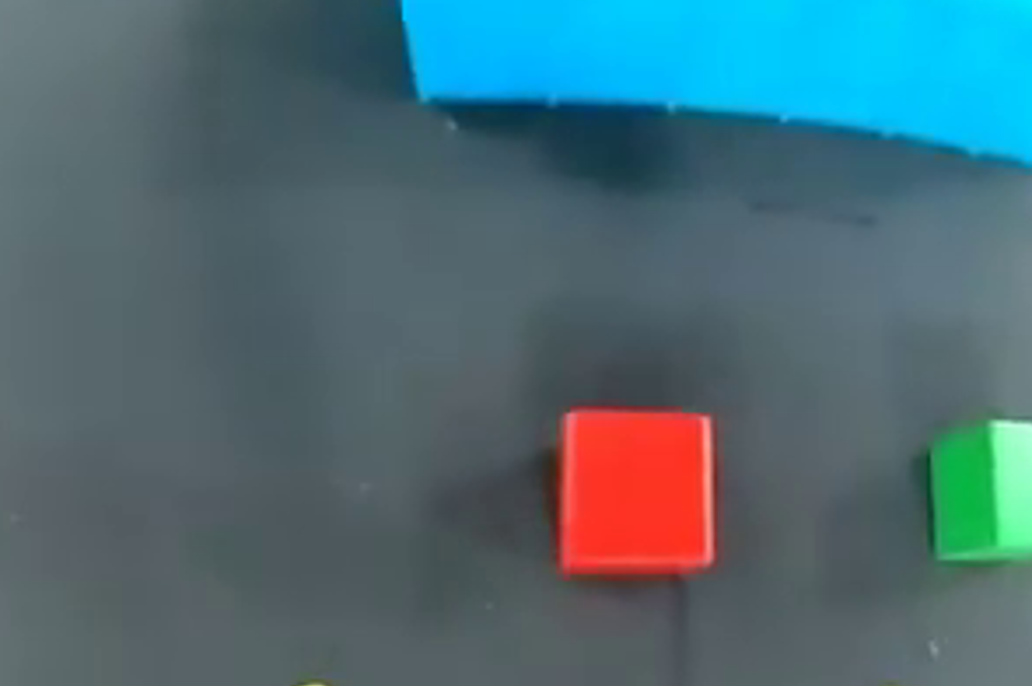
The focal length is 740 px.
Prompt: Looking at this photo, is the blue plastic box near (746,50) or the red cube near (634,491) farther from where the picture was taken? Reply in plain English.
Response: When the blue plastic box near (746,50) and the red cube near (634,491) are compared by camera distance, the farther is the blue plastic box.

